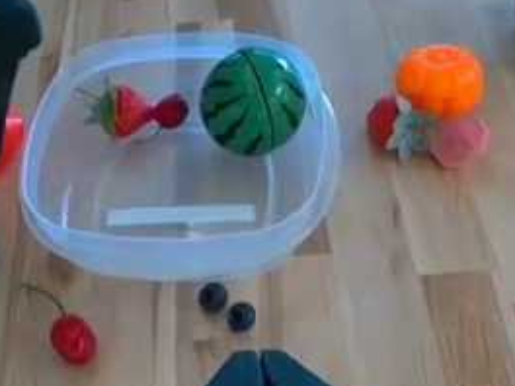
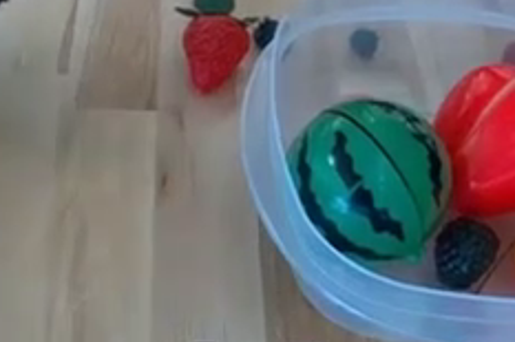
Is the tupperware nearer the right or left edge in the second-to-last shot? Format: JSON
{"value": "left"}
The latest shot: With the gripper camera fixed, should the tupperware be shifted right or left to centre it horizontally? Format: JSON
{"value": "left"}
